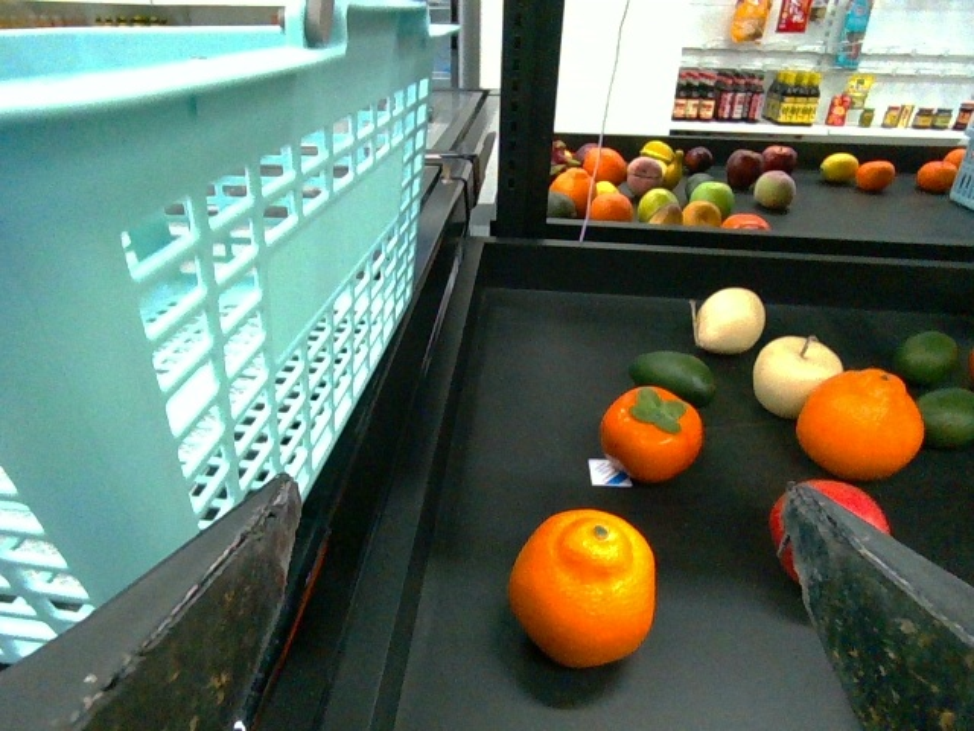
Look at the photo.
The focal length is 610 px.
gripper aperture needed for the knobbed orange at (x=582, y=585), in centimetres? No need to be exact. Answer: Approximately 9 cm.
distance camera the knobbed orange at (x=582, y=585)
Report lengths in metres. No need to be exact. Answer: Approximately 0.37 m.
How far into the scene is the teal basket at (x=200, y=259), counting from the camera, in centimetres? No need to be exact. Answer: Approximately 17 cm.
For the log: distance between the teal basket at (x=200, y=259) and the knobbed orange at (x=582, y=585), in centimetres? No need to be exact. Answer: Approximately 29 cm.
